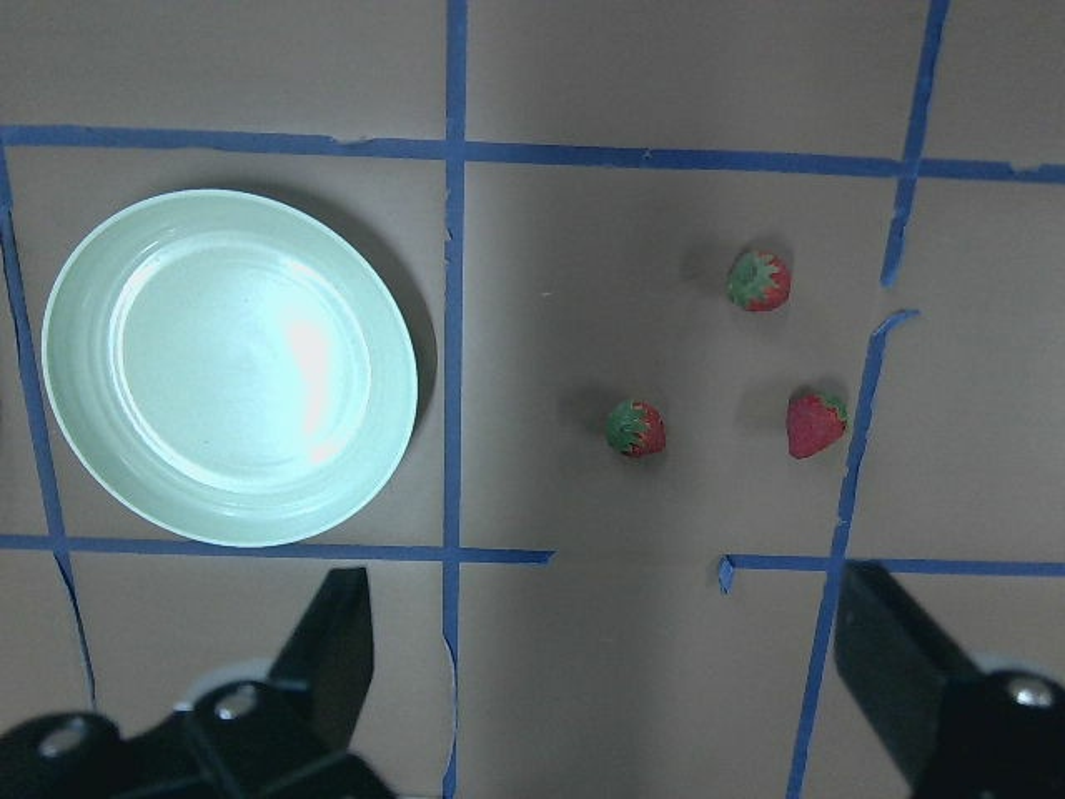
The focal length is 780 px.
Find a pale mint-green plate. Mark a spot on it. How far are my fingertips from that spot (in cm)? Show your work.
Where the fingertips would meet: pixel (602, 585), depth ≈ 15.9 cm
Pale mint-green plate: pixel (230, 378), depth ≈ 43.2 cm
Forward = object depth - fingertip depth = 43.2 - 15.9 = 27.3 cm
Right of the fingertips ≈ -18.7 cm
Down from the fingertips ≈ -4.9 cm
Total distance = sqrt(forward^2 + right^2 + down^2) = sqrt(27.3^2 + (-18.7)^2 + (-4.9)^2) = 33.5 cm
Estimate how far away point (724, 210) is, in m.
0.413
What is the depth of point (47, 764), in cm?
8.7
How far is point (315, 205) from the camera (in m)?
0.408
